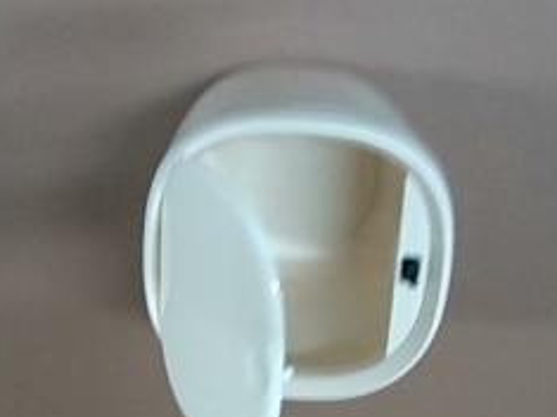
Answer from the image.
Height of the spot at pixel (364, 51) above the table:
0 millimetres
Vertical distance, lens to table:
497 millimetres
